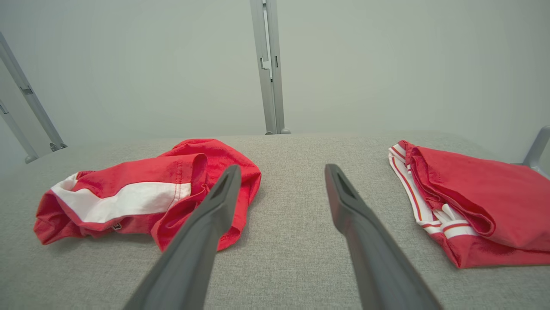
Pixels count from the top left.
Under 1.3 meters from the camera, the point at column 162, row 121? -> Yes.
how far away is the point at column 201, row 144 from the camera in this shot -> I'd say 0.330 meters.
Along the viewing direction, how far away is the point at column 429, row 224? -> Its depth is about 0.220 meters.
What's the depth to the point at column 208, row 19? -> Estimated at 0.671 meters.
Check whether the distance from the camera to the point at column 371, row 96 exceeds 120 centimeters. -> No.
